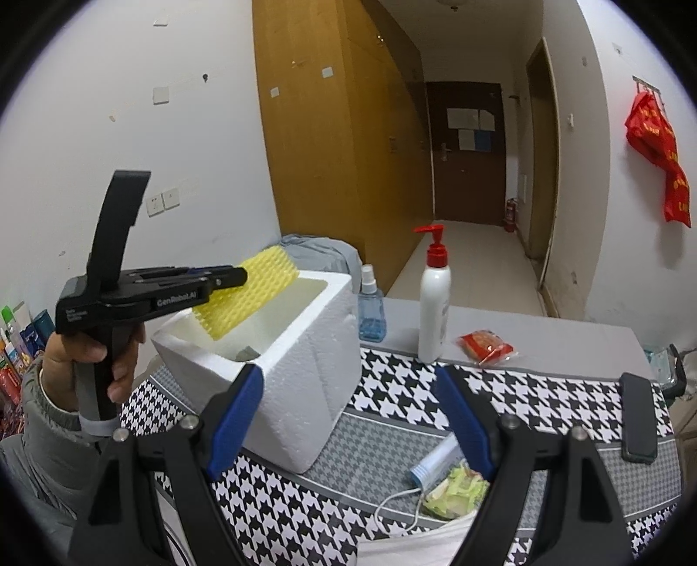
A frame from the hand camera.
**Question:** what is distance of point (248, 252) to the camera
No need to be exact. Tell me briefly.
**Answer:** Point (248, 252) lies at roughly 148 cm from the camera.

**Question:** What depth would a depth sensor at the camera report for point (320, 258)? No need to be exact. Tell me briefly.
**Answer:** Point (320, 258) sits 138 cm from the camera.

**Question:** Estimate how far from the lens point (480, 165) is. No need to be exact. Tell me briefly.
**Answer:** Seen from the camera, point (480, 165) lies at a depth of 295 cm.

